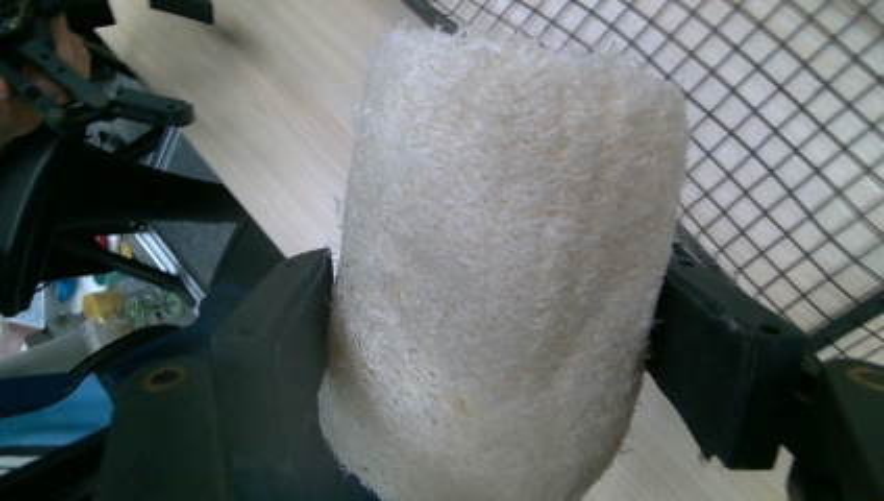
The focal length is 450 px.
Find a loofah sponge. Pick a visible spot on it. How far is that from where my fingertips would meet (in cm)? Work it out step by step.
Where the fingertips would meet: pixel (477, 276), depth ~ 11.2 cm
Loofah sponge: pixel (518, 172), depth ~ 6.3 cm
Forward = object depth - fingertip depth = 6.3 - 11.2 = -4.9 cm
Right of the fingertips ~ 0.2 cm
Down from the fingertips ~ -1.7 cm
Distance = sqrt(forward**2 + right**2 + down**2) = sqrt((-4.9)**2 + 0.2**2 + (-1.7)**2) = 5.2 cm
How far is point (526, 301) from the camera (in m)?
0.068
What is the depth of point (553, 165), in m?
0.062
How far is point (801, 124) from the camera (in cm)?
20.1
